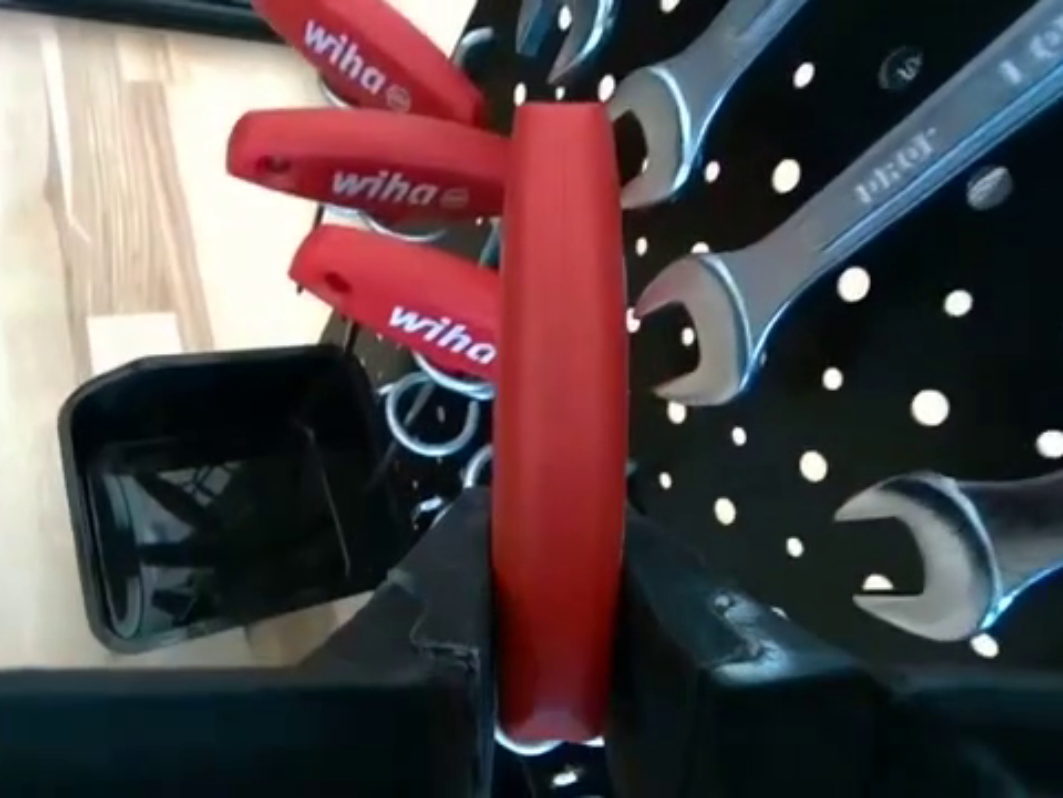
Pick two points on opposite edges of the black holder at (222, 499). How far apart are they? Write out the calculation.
Actual size ≈ 10.4 cm
Edge pixels: (195, 354), (261, 617)
Size in pixels = sqrt((261 - 195)^2 + (617 - 354)^2) = 271 px
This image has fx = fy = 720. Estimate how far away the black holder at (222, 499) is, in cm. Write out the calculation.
Depth = focal length * actual size / size in pixels = 720 * 10.4 / 271 = 27.6 cm
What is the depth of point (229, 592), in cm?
28.2
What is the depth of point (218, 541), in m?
0.29
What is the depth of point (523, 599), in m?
0.08
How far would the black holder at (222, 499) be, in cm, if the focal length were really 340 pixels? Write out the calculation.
Depth = focal length * actual size / size in pixels = 340 * 10.4 / 271 = 13.0 cm
